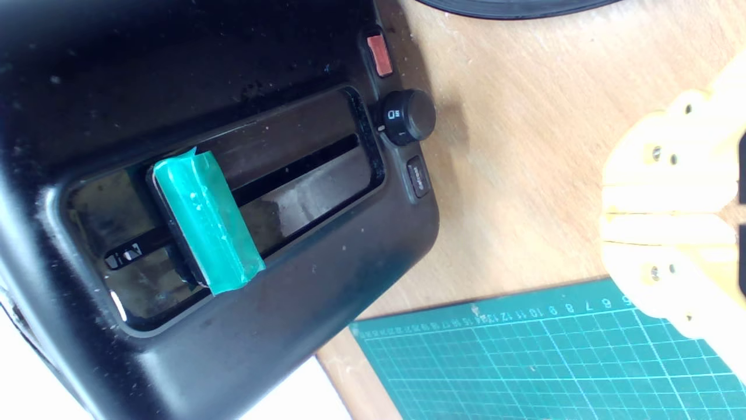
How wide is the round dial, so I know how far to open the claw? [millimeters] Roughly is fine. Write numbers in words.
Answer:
thirty-seven millimetres
